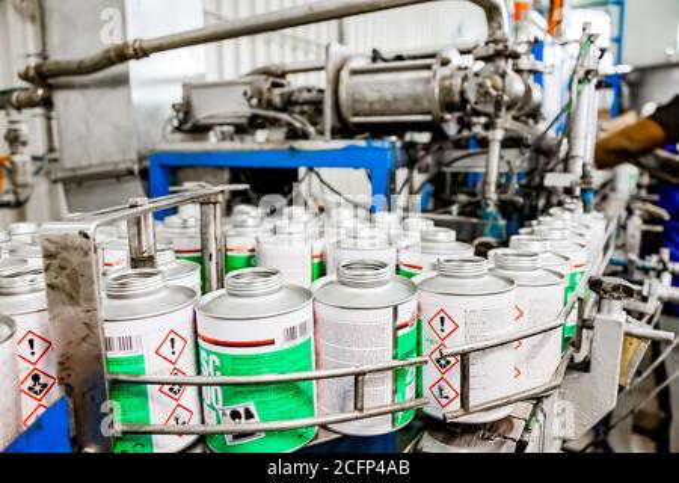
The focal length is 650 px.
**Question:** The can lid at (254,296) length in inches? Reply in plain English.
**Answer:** The longest visible dimension of the can lid at (254,296) is 4.3in.

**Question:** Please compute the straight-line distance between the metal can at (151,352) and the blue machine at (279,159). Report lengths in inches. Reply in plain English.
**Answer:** The segment joining the metal can at (151,352) and the blue machine at (279,159) has a length of 36.2in.

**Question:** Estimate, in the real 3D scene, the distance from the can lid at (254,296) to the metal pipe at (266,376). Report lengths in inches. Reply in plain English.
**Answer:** distance from the can lid at (254,296) to the metal pipe at (266,376) is roughly 3.7in

